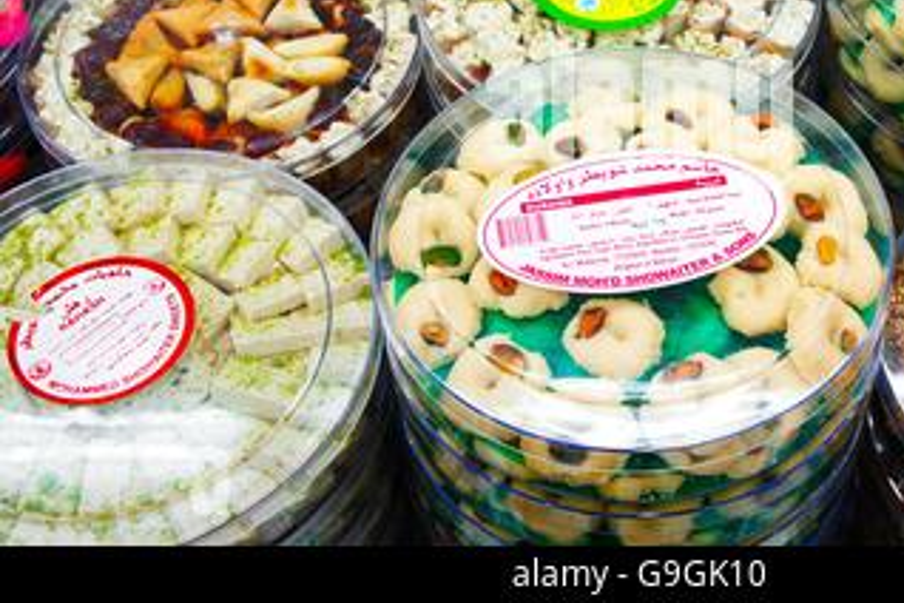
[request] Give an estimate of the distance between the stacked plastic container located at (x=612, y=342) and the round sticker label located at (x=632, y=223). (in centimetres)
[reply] 6.4 centimetres
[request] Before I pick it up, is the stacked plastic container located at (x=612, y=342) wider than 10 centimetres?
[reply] Yes
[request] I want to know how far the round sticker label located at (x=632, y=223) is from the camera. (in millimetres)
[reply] 1051 millimetres
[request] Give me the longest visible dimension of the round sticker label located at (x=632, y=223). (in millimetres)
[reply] 151 millimetres
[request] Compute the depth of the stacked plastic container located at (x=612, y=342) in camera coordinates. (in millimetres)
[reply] 1022 millimetres
